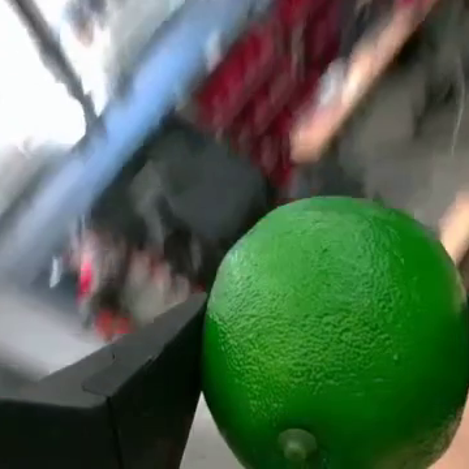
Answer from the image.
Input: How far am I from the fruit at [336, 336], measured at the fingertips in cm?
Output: 3.2 cm
